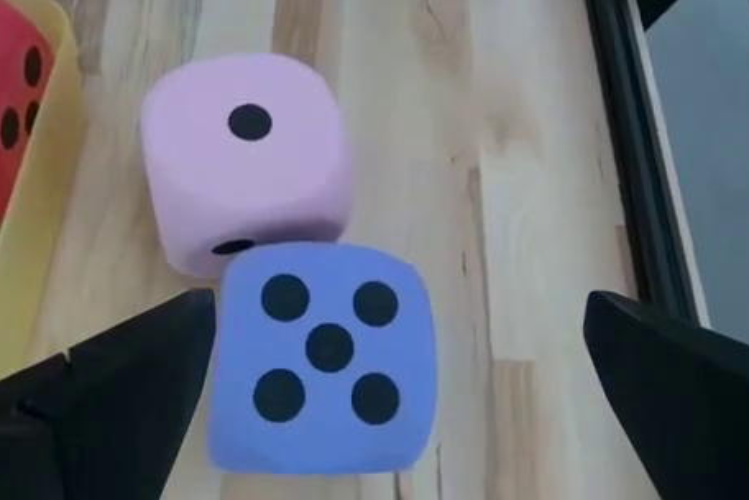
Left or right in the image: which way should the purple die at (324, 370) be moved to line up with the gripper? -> right
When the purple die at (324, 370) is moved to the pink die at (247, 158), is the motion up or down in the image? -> up
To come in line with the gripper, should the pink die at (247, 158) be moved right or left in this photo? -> right
